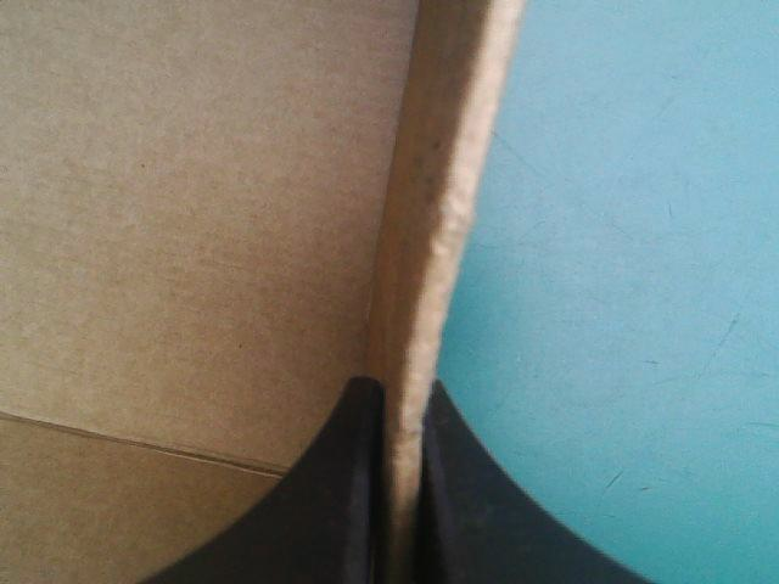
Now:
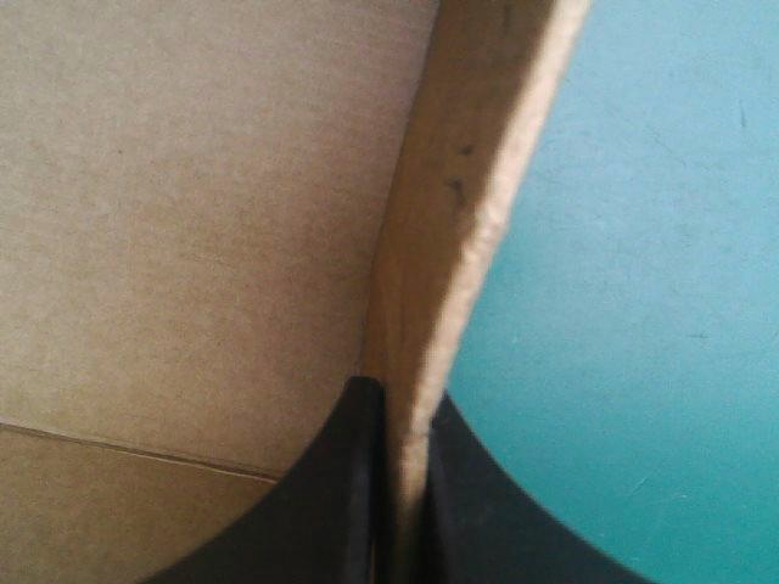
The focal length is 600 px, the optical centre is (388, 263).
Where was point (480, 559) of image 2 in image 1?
on the gripper
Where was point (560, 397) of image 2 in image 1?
[551, 406]
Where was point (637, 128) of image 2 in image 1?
[596, 214]
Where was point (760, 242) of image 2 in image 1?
[689, 295]
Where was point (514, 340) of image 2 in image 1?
[516, 360]
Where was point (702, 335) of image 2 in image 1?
[653, 362]
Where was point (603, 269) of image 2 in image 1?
[578, 311]
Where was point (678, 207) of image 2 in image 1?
[628, 268]
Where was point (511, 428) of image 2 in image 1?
[515, 430]
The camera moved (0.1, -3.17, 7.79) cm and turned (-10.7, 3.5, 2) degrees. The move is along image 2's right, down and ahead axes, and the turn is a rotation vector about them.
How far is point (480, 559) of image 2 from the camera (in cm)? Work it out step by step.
Match in image 1: it moves with the camera, so can't triangulate
Depth by eye ≈ 6.4 cm
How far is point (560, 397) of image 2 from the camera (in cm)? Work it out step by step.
Match in image 1: (551, 406)
Lens distortion: small
Without the rotation = (551, 406) rotated by (10.7, -3.5, -2) degrees = (511, 285)
Disparity in y = 285 - 397 = -112 px
Pixels from centre = 285 - 263 = 22 px
Depth = (focal length * move down - pixels from centre * move ahead) / disparity = (600 * (-3.17) - 22 * 7.79) / (-112) = (-1902 - 171.38) / (-112) = -2073.38 / (-112) = 18.5 cm
